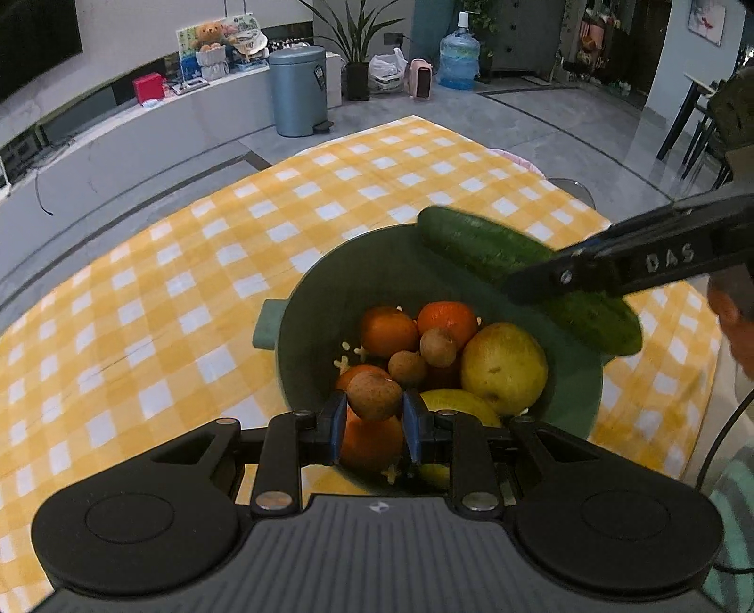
Question: closer one? the green bowl at (x=389, y=267) / the small brown fruit at (x=438, y=348)
Answer: small brown fruit

Question: What is the distance between the camera and the grey bin at (x=297, y=71)? [centimeters] Leave out the unit.
Answer: 116.4

Question: how wide is the small brown fruit at (x=438, y=348), more than 4 cm?
Answer: no

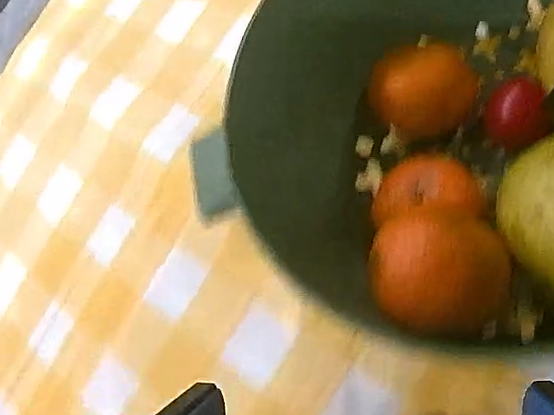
Question: What is the distance between the camera and the orange at (x=424, y=88)? [centimeters] Leave out the unit.
Answer: 26.5

Question: how wide is the orange at (x=424, y=88), more than 2.3 cm?
Answer: yes

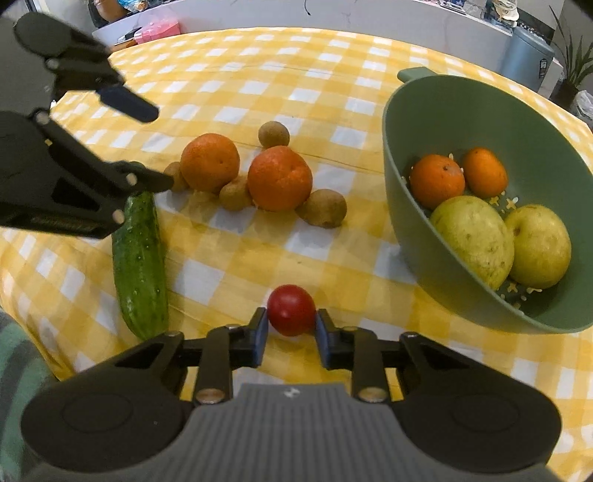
Question: What is the distance between the camera and the small red tomato at (x=291, y=307)? [centimeters] Leave out the unit.
Answer: 14.1

Question: how wide is the smoother round orange at (x=278, y=176), more than 2 cm?
Answer: yes

